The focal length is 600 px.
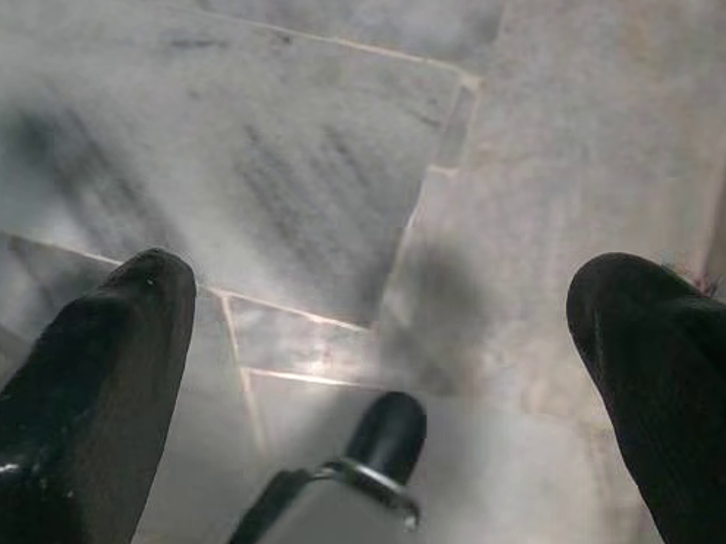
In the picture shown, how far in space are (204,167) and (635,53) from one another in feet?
1.70

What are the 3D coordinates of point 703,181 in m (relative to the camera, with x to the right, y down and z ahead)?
(0.379, -0.102, 0.681)

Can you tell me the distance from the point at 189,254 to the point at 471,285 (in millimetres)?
313

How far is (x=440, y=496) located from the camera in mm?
635

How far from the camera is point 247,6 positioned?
2.274 ft

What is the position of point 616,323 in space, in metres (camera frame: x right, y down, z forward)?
(0.037, 0.007, 0.089)

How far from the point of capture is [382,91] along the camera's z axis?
68.2cm

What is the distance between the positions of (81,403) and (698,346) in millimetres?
69

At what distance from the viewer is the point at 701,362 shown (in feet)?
0.23

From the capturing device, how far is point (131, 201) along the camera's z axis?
66.3 centimetres

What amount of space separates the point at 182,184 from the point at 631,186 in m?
0.51

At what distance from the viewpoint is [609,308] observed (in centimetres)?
9.1

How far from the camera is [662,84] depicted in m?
0.69

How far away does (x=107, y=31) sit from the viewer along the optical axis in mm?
689

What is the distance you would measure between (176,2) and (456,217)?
0.42 meters

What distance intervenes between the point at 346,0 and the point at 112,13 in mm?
284

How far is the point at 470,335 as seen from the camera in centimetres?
65.4

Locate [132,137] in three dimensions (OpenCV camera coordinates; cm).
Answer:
(-26.7, -15.6, 67.2)
